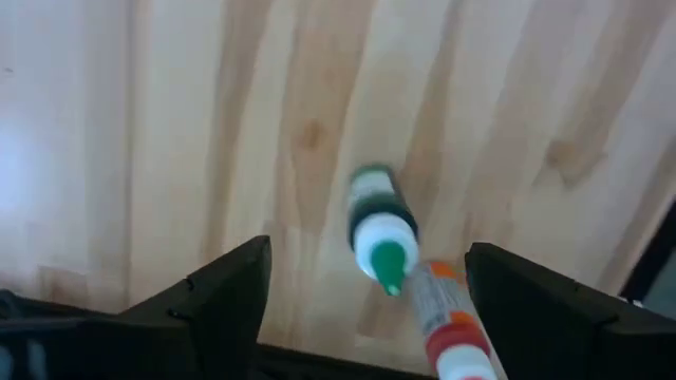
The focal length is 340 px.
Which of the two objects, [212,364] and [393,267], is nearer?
[212,364]

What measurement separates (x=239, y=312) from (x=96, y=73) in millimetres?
217

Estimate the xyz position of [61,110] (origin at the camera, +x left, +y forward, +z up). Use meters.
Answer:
(0.185, 0.224, 0.055)

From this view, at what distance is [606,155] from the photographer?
0.738ft

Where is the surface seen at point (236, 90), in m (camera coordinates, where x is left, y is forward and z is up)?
(0.067, 0.217, 0.066)

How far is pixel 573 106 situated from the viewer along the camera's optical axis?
0.215 metres

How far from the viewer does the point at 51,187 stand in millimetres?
242

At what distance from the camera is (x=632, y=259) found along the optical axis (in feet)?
0.822

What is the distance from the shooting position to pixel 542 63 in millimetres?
208

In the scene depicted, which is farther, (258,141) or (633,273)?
(633,273)

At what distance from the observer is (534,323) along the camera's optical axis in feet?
0.247

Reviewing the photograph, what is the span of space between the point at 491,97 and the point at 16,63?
30.2 centimetres

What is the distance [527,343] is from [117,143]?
0.256 m

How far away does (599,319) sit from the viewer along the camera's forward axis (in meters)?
0.061

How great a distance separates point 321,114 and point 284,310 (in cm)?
15.8

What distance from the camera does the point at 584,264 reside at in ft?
0.828

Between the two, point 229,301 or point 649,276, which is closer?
point 229,301

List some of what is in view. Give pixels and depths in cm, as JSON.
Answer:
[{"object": "green-tipped bottle", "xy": [377, 228], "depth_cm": 14.8}]
